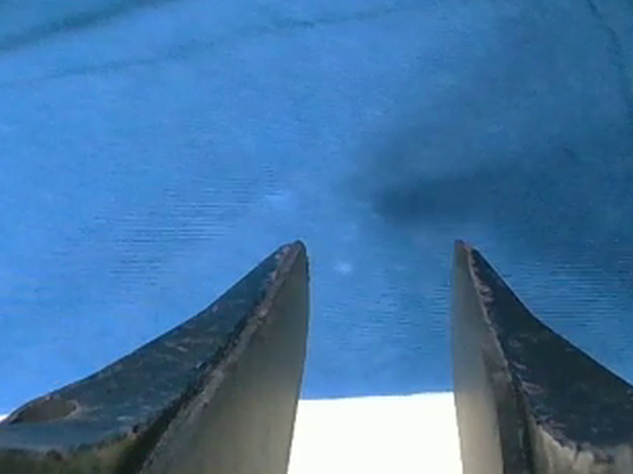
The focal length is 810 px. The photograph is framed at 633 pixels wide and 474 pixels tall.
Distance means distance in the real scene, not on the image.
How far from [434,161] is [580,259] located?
3.4 cm

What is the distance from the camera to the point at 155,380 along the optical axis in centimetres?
8.9

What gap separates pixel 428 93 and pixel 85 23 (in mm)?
72

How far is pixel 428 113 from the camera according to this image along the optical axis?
0.483 feet

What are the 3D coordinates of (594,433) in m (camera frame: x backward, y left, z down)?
(-0.068, -0.024, 0.017)

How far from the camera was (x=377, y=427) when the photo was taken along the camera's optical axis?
0.199m

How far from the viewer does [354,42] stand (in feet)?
0.481

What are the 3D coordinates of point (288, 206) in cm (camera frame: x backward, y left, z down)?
(-17.3, 0.6, -0.7)

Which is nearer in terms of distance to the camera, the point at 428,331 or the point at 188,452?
the point at 188,452

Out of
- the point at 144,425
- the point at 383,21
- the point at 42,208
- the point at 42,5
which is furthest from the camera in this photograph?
the point at 42,208

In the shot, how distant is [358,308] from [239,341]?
82 millimetres

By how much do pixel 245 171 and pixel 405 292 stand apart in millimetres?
43

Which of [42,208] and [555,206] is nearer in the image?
[555,206]

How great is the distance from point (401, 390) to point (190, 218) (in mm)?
62

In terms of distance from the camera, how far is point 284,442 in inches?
5.24

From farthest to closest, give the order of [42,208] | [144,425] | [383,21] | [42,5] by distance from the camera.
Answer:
[42,208] → [42,5] → [383,21] → [144,425]

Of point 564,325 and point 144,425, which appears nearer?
point 144,425

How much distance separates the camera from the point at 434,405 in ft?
0.622

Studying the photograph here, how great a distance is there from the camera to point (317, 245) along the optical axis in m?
0.176

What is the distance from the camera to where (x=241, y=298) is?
0.119 metres

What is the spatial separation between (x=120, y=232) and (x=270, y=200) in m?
0.041

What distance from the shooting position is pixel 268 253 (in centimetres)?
18.1

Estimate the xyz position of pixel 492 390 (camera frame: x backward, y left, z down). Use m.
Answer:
(-0.085, -0.018, 0.016)
